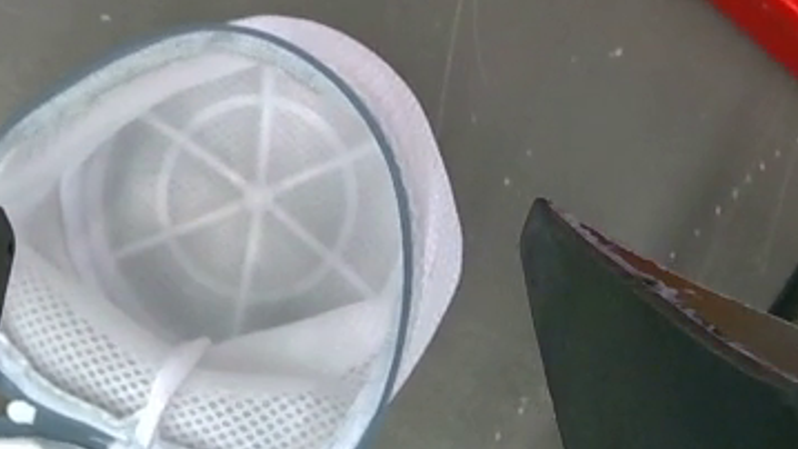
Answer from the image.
### In which direction and by how much should the end effector translate sideways to align with the laundry bag at (x=230, y=203), in cm? Roughly is fine. Spell it out.
left by two centimetres

### For this image, determine the depth of the laundry bag at (x=230, y=203). Give it in cm. Roughly is fine. Spell it out.
forty centimetres

